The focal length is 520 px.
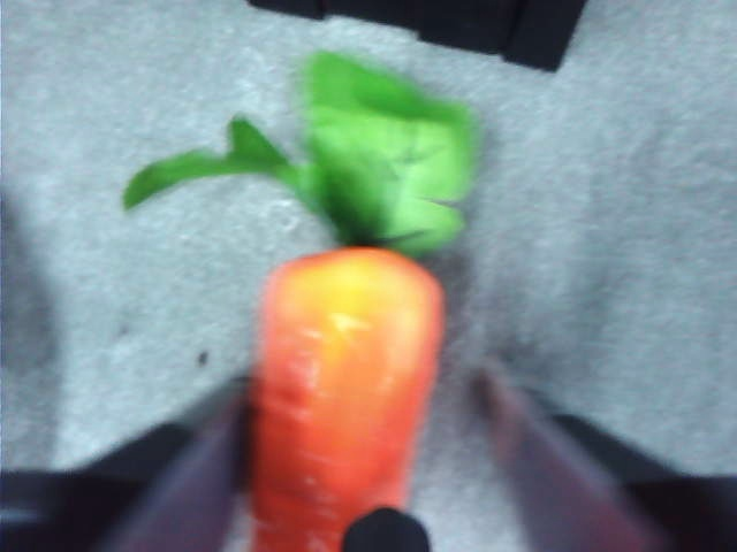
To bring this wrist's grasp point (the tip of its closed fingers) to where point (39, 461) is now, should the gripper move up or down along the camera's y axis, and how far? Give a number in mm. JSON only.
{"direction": "down", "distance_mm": 25}

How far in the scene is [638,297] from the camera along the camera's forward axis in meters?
0.136

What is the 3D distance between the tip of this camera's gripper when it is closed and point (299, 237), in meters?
0.044

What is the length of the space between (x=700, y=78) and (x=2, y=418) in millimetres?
216

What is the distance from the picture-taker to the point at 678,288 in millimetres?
136

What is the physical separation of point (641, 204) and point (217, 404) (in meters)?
0.119

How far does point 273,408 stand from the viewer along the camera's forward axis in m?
0.106

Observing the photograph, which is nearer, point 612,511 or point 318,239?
point 612,511

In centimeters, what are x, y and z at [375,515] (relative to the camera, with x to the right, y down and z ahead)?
(0.0, 3.7, 8.1)

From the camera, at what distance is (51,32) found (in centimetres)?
16.5

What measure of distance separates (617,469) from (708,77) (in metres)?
0.120

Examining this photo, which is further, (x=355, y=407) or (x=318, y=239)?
(x=318, y=239)

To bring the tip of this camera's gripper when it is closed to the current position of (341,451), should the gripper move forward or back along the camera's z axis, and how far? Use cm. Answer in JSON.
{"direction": "back", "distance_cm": 3.2}

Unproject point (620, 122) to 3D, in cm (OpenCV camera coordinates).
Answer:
(6.7, -4.2, 14.5)

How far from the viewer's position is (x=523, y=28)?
0.459ft

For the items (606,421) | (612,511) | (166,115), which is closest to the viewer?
(612,511)

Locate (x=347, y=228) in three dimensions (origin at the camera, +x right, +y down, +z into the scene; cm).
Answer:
(-0.7, -1.0, 11.7)

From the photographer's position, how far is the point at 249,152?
12.9 cm

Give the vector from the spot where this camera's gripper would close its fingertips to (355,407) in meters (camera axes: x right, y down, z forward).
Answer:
(-0.004, 0.000, -0.031)

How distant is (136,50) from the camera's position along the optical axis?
0.162 m

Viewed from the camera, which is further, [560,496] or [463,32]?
[463,32]

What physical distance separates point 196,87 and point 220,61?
1.1 centimetres

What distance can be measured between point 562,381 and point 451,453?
1.34 inches

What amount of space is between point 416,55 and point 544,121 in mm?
42

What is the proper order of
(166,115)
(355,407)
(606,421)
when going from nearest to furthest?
(355,407) < (606,421) < (166,115)

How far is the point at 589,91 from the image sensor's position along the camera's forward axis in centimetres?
14.8

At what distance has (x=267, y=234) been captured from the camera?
5.82 inches
